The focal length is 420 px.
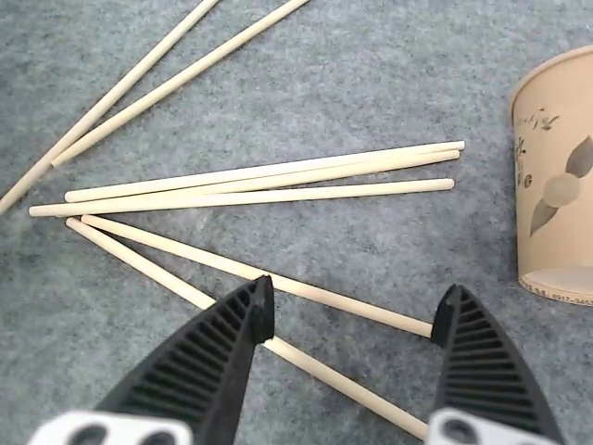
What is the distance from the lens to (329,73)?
0.756 feet

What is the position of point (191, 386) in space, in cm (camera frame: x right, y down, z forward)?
(-2.1, 3.5, 8.8)

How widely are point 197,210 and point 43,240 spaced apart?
69 mm

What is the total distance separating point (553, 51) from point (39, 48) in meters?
0.290

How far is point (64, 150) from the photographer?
208 millimetres

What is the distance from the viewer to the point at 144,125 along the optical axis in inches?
8.46

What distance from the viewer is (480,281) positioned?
0.181 metres

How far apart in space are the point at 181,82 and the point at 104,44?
0.053m

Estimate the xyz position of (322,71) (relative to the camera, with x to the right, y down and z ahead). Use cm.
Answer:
(1.7, -8.1, 23.1)

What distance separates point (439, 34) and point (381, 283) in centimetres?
15.6

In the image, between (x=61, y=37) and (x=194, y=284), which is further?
(x=61, y=37)

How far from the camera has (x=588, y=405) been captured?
15.9 centimetres

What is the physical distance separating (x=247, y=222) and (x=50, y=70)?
0.464 ft

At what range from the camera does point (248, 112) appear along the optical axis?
0.218 m

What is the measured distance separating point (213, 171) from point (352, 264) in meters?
0.080

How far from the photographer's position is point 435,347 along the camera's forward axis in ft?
0.551

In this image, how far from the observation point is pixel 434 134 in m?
0.214

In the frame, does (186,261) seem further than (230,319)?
Yes

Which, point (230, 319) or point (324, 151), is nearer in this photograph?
point (230, 319)

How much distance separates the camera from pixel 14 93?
0.724 ft

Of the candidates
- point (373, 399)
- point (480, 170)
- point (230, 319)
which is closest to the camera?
point (230, 319)

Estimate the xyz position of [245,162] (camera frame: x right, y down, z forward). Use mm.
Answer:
(-23, -27, 205)

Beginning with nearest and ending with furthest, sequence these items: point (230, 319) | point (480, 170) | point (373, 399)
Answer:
point (230, 319), point (373, 399), point (480, 170)
